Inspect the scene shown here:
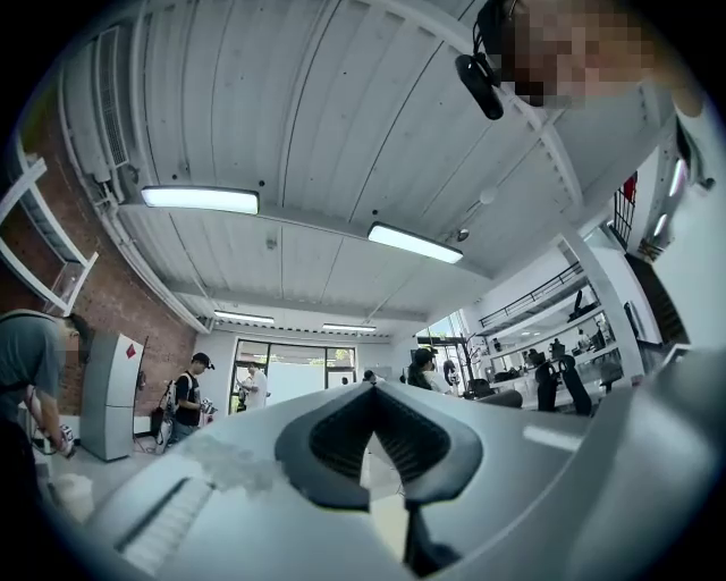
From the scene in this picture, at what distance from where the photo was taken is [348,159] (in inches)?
44.47

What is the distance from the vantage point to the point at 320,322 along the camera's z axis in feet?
12.509

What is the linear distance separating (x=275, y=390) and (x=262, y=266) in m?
3.088

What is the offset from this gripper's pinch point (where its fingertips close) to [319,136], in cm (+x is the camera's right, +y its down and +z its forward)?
(-34.2, -117.8, 84.5)

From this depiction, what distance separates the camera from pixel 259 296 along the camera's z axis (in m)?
2.651

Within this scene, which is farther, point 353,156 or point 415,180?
point 415,180

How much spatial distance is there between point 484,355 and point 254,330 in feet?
15.769

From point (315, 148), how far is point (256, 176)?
0.555m

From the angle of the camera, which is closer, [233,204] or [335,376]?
[233,204]

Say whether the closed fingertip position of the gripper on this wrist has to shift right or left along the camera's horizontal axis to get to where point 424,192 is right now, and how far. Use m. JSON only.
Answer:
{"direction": "right", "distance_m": 0.535}

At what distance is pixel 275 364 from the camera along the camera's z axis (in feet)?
12.197

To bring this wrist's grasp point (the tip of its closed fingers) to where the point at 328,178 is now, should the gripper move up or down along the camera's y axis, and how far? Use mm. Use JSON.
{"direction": "up", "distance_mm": 1001}

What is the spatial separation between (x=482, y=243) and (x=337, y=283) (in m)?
2.122

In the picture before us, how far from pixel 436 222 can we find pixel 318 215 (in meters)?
1.231

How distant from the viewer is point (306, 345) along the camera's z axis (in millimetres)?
4207

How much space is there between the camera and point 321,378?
4.031m

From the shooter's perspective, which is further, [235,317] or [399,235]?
[235,317]

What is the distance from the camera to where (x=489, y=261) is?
2293 millimetres

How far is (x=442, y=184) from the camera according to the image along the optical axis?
1.324 meters

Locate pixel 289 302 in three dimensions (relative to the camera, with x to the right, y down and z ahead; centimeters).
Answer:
(-132.4, 17.0, 283.5)

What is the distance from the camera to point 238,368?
330.9cm

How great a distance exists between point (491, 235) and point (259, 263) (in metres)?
3.051

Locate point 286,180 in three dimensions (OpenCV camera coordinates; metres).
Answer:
(-0.666, -0.940, 1.212)

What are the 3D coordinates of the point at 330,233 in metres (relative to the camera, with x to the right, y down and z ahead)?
(-0.316, -0.537, 1.475)

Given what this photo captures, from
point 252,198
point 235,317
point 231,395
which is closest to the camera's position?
point 252,198

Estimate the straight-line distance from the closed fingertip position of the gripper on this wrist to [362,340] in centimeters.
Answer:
478.1

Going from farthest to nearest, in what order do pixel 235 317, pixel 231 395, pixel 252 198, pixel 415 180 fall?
pixel 231 395
pixel 235 317
pixel 415 180
pixel 252 198
